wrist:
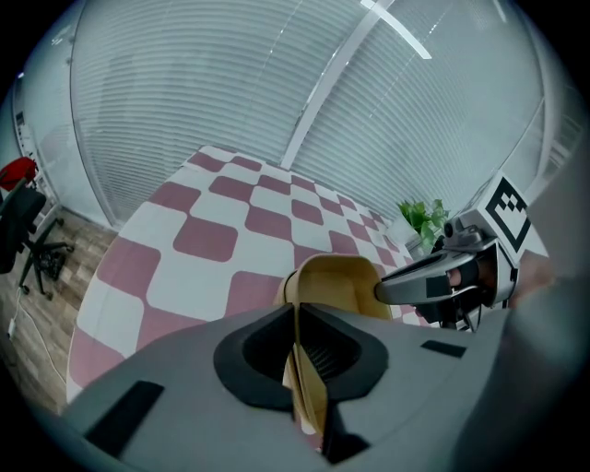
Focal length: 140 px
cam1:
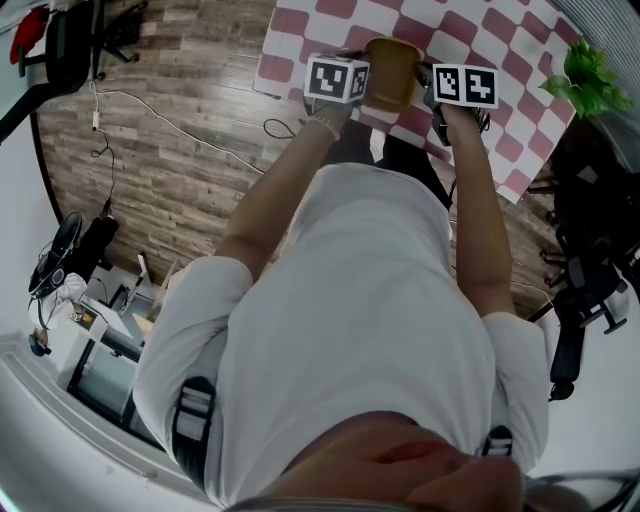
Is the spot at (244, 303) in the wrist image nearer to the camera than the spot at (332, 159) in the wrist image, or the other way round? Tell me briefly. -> The closer one is the spot at (244, 303) in the wrist image.
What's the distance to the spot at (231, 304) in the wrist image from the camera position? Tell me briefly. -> It's 5.6 inches away.
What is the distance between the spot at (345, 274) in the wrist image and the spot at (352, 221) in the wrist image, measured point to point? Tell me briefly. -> approx 10.8 inches
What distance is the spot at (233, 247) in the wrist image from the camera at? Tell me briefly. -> Around 7.4 inches.
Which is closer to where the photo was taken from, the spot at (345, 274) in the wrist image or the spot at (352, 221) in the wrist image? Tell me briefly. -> Pretty sure it's the spot at (345, 274) in the wrist image.
